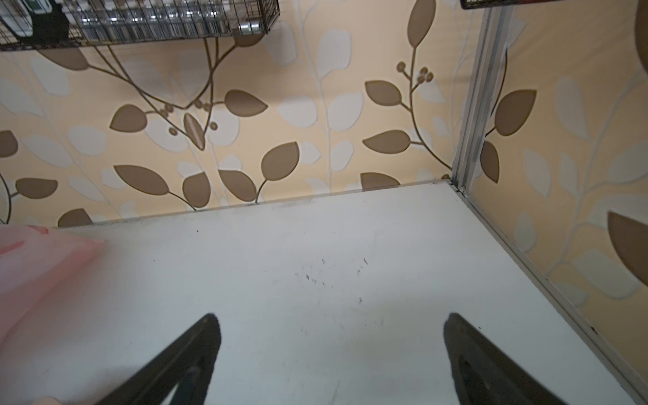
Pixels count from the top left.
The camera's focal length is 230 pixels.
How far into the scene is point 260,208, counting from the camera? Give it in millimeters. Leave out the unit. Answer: 525
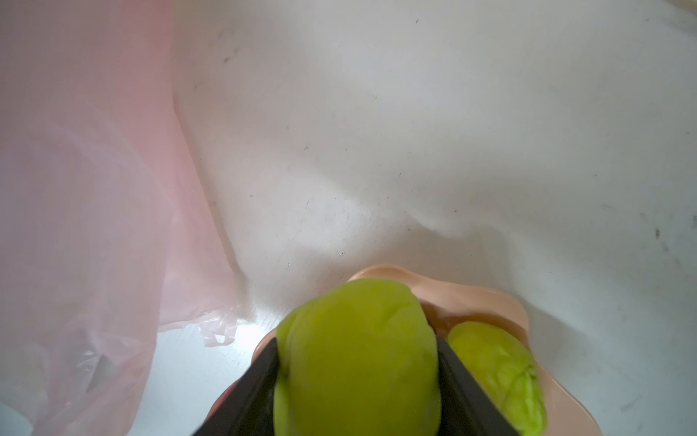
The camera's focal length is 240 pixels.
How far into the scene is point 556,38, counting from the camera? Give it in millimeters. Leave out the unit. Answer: 258
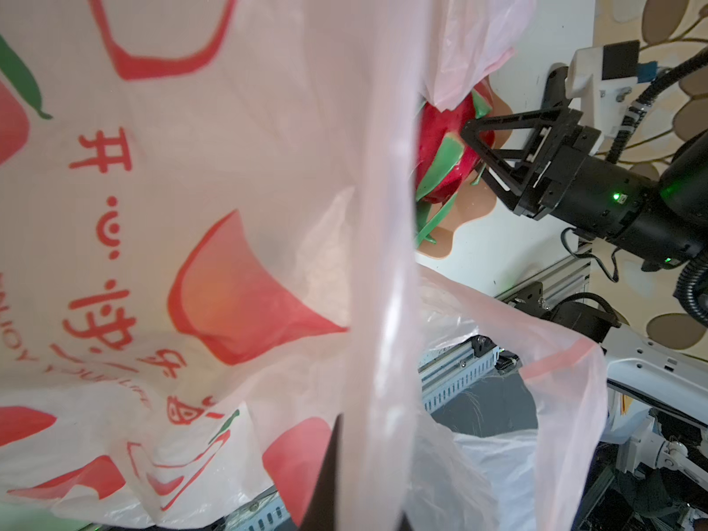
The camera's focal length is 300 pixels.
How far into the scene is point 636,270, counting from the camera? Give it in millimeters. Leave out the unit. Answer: 605
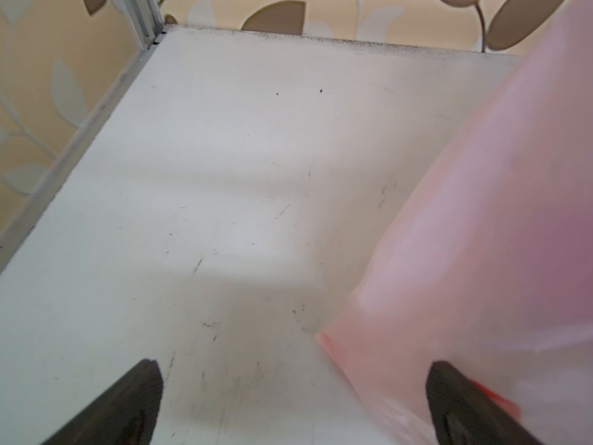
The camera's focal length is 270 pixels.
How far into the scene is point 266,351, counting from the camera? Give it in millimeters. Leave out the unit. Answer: 183
